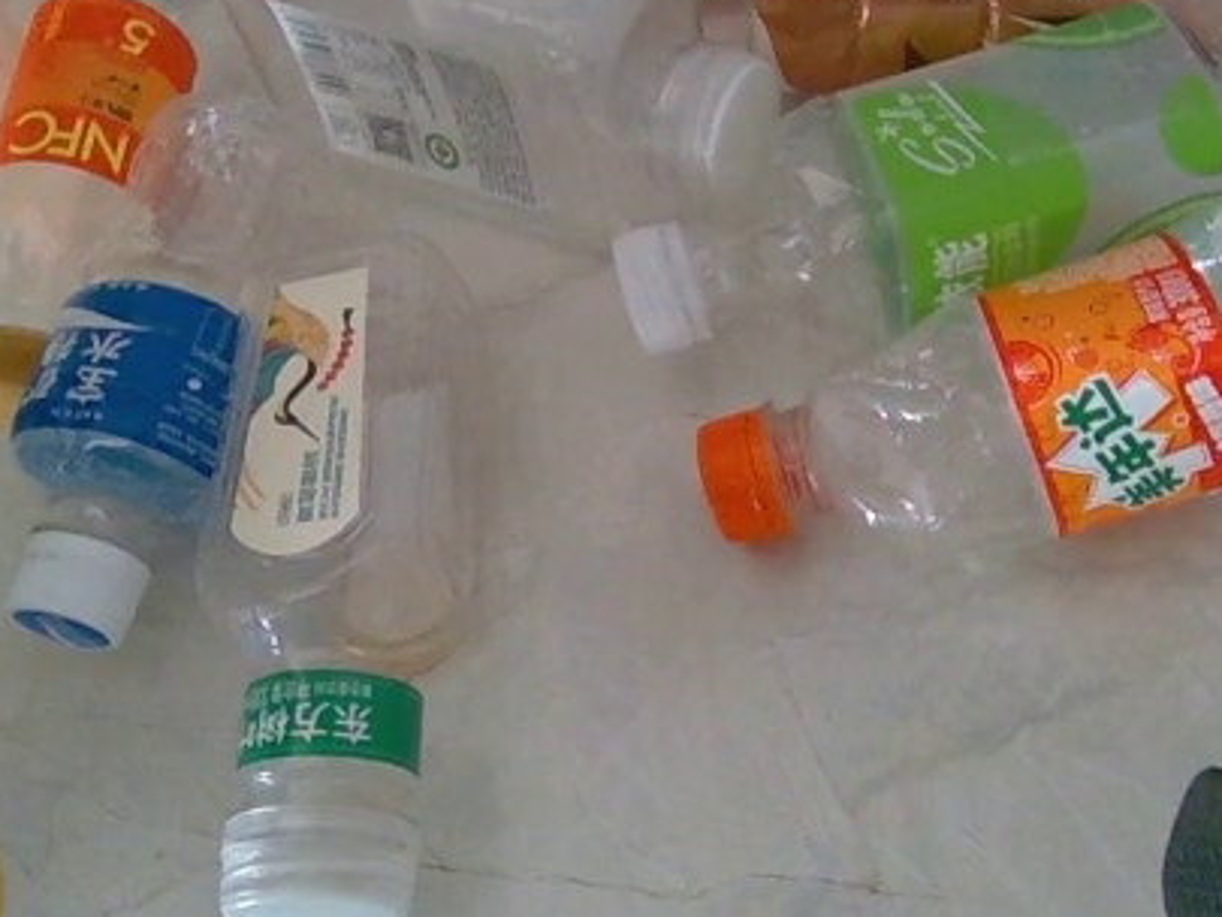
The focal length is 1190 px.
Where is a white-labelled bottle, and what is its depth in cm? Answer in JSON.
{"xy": [339, 541], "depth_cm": 26.0}
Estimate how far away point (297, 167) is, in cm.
35.9
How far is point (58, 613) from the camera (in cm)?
28.8
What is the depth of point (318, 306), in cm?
29.5
